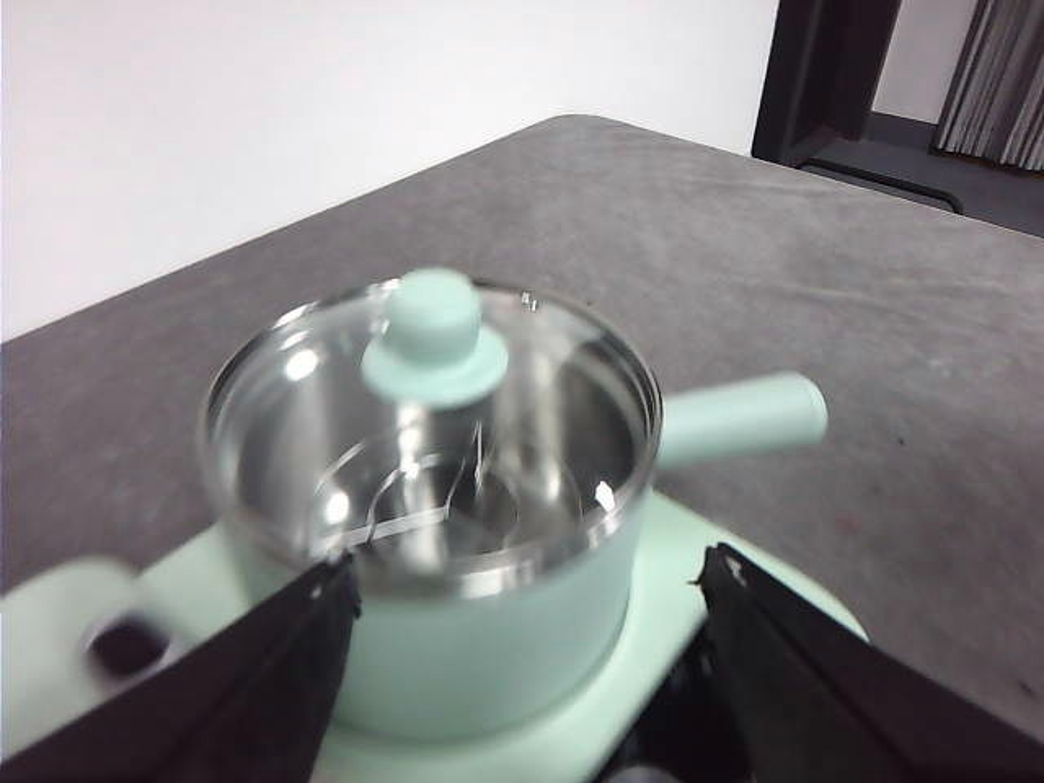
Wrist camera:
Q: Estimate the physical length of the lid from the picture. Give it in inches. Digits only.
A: 5.9
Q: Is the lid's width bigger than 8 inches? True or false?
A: false
